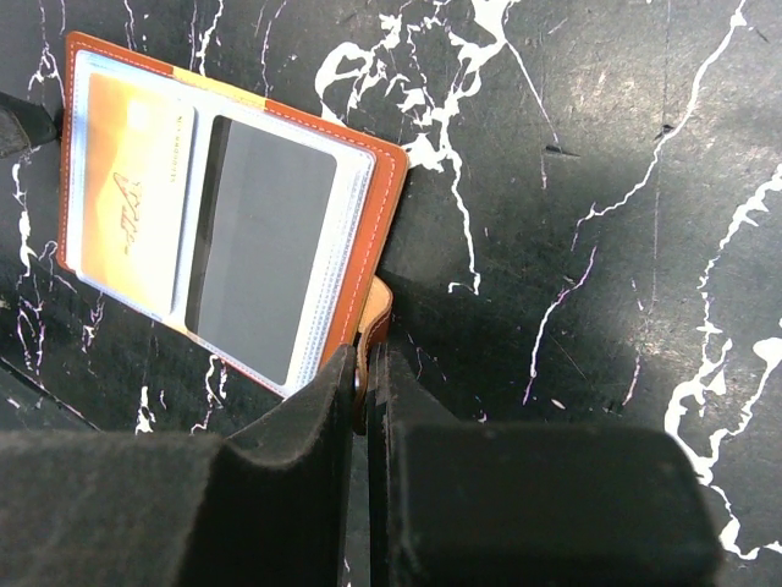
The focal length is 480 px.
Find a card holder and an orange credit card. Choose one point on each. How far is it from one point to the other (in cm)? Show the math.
Card holder: pixel (229, 213), depth ≈ 17.4 cm
Orange credit card: pixel (139, 129), depth ≈ 18.3 cm
Difference in the image plane ≈ 5.1 cm
Depth difference = 18.3 - 17.4 = 0.9 cm
Straight-line distance = √(difference in the image plane² + depth difference²) = √(5.1² + 0.9²) = 5.2 cm
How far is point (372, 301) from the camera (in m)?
0.161
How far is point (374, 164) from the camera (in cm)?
15.1
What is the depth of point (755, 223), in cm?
12.0
